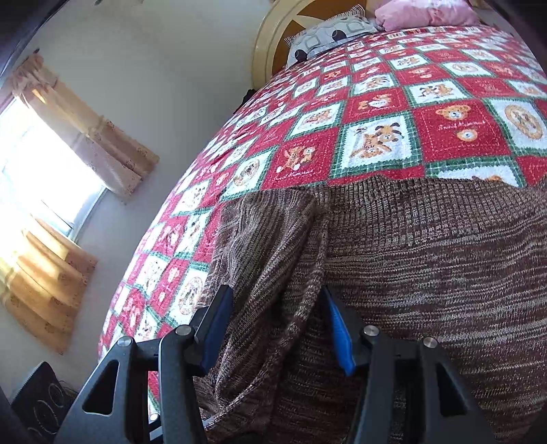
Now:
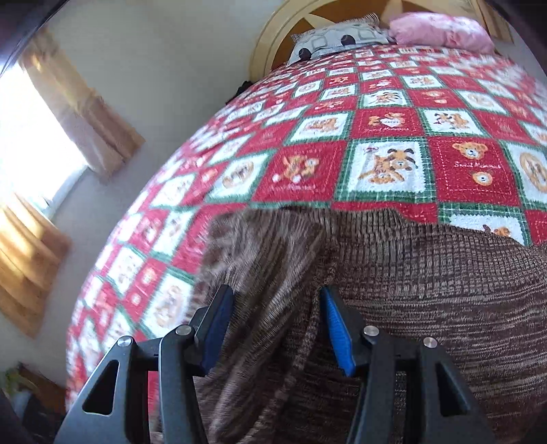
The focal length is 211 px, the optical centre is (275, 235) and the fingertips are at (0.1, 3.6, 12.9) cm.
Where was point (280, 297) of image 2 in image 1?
[277, 254]
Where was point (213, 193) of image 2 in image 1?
[226, 192]
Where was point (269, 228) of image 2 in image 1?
[268, 204]
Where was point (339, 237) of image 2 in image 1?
[333, 206]
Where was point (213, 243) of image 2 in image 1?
[224, 226]
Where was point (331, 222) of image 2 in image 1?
[325, 195]
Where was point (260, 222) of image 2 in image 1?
[261, 201]
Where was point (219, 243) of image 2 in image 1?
[228, 225]
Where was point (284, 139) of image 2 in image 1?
[285, 135]
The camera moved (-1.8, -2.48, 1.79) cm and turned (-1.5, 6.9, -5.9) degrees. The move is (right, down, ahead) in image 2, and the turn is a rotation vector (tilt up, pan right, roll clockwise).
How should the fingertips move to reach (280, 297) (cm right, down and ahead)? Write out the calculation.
In image 1: (277, 254)
Lens distortion: small
With the camera's turn undone = (277, 254) rotated by (1.5, -6.9, 5.9) degrees = (250, 247)
Shift in y = 247 - 297 = -50 px
Pixels from centre = 247 - 235 = 12 px
Depth = (focal length * move down - pixels from centre * move ahead) / shift = (211 * (-2.48) - 12 * 1.79) / (-50) = (-523.28 - 21.48) / (-50) = -544.76 / (-50) = 10.9 cm
Right of the camera = (x - centre x) * depth / focal length = (280 - 275) * 10.9 / 211 = 0.3 cm
Down from the camera = (y - centre y) * depth / focal length = (297 - 235) * 10.9 / 211 = 3.2 cm
Offset = (right, down, depth) - fingertips = (0.3, 3.2, 10.9) - (0.1, 3.6, 12.9) = (0.2, -0.4, -2.0) cm
If I closed now, would that point be between the fingertips? yes
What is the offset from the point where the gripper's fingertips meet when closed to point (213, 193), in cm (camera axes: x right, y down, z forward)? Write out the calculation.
In image 1: (226, 192)
Lens distortion: small
With the camera's turn undone = (226, 192) rotated by (1.5, -6.9, 5.9) degrees = (203, 178)
Shift in y = 178 - 193 = -15 px
Pixels from centre = 178 - 235 = -57 px
Depth = (focal length * move down - pixels from centre * move ahead) / shift = (211 * (-2.48) - (-57) * 1.79) / (-15) = (-523.28 - (-102.03)) / (-15) = -421.25 / (-15) = 28.1 cm
Right of the camera ~ -8.7 cm
Down from the camera ~ -5.9 cm
Offset = (right, down, depth) - fingertips = (-8.7, -5.9, 28.1) - (0.1, 3.6, 12.9) = (-8.8, -9.5, 15.2) cm
If I closed now, would that point be between the fingertips? no
